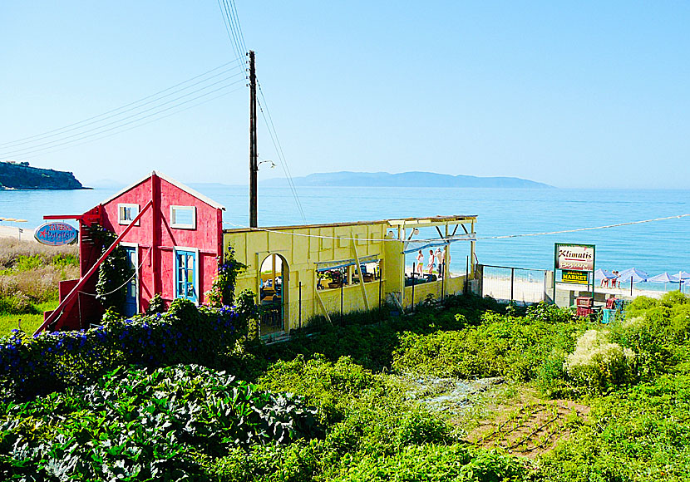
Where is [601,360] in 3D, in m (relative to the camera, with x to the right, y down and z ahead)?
(5.30, 2.47, 12.71)

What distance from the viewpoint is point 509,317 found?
19.3 m

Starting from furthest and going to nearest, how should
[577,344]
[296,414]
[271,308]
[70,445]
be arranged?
[271,308] > [577,344] > [296,414] > [70,445]

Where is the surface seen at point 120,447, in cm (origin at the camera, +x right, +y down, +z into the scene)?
(-304, 280, 834)

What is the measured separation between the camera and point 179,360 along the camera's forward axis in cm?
1356

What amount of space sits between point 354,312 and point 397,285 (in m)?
2.22

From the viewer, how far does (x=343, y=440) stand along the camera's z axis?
32.1ft

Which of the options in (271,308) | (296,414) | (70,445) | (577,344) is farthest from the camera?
(271,308)

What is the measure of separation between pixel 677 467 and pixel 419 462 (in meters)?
3.53

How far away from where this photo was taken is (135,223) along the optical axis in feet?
59.2

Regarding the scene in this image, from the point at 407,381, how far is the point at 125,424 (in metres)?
6.38

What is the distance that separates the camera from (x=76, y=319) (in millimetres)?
18281

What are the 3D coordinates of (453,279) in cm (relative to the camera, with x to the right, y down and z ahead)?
(424, 151, 2403)

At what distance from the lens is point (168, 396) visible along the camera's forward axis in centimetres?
1054

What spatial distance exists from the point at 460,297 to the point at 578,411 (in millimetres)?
11777

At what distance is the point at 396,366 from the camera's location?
14.6 meters

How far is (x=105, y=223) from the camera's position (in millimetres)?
18938

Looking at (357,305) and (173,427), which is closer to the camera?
(173,427)

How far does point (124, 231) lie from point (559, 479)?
13.8 metres

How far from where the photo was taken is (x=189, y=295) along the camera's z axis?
16859mm

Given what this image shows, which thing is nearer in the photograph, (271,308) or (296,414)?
(296,414)

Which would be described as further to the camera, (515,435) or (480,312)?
(480,312)

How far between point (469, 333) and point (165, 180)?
9.64 m
